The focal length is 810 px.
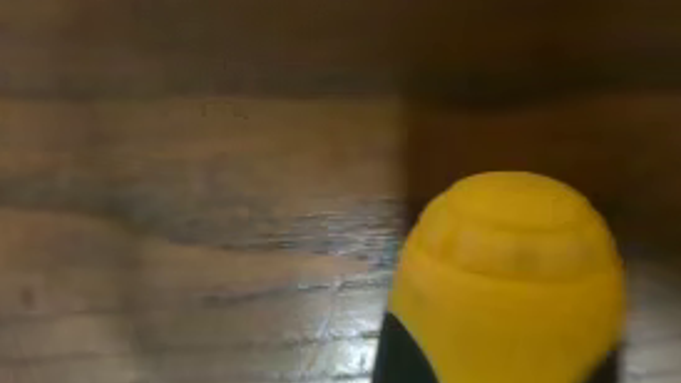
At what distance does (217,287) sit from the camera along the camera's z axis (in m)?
0.115

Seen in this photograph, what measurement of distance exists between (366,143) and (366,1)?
1.7 centimetres

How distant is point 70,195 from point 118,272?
1.2 cm

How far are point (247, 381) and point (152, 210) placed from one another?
2.7cm

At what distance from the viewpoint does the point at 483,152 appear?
0.101 metres

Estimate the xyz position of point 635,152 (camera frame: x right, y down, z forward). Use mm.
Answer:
(37, -5, 97)

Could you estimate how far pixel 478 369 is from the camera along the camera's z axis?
7.6cm

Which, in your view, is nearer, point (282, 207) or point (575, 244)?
point (575, 244)

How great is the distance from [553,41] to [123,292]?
68 mm

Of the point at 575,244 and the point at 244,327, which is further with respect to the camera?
the point at 244,327

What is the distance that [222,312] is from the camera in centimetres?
11.5

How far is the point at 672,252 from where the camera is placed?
9.8 cm

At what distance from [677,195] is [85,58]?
77mm

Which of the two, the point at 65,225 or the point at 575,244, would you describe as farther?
the point at 65,225

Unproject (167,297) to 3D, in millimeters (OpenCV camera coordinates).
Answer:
(-23, 15, 116)

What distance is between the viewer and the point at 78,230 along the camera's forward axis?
0.117 meters

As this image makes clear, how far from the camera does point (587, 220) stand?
0.080 meters

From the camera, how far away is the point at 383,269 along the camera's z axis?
0.355 ft

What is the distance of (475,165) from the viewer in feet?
0.335

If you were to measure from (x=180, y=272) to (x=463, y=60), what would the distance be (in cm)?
4.8

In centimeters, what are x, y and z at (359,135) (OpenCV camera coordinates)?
(0.3, -0.7, 10.5)
